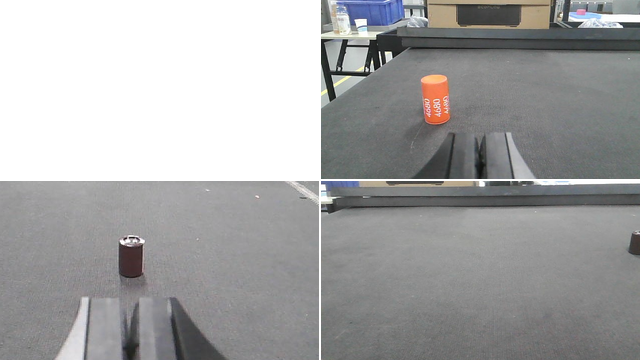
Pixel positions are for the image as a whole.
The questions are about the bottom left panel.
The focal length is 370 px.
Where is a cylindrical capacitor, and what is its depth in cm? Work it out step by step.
Position in the image: (131, 256)
Endpoints: (131, 235), (131, 277)
Size in pixels = 277 - 235 = 42 px
Actual size ≈ 5.0 cm
Distance = focal length · actual size / size in pixels = 370 · 5.0 / 42 = 44.0 cm
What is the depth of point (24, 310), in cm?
37.2
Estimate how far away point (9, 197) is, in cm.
67.4
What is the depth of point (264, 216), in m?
0.635
